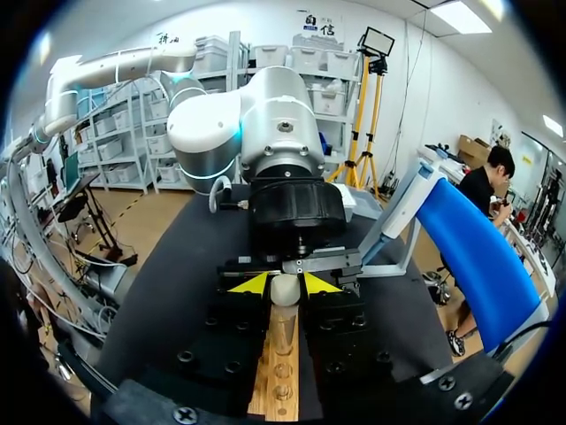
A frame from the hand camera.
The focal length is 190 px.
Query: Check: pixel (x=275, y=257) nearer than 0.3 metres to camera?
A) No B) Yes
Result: B) Yes
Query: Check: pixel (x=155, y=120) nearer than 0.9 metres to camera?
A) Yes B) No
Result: B) No
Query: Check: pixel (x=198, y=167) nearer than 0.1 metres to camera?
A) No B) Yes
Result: A) No
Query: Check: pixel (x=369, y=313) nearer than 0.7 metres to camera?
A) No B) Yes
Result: B) Yes
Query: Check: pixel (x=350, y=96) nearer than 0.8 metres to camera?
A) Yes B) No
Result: B) No
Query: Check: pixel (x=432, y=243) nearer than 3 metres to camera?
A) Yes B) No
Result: A) Yes
